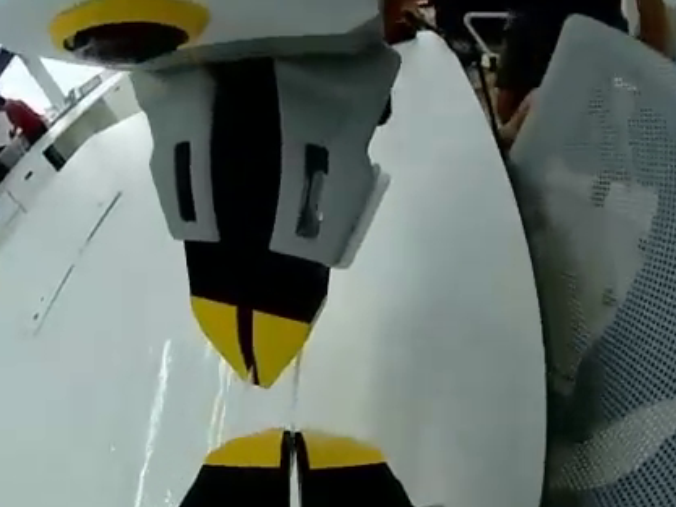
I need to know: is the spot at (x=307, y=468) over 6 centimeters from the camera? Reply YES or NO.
YES
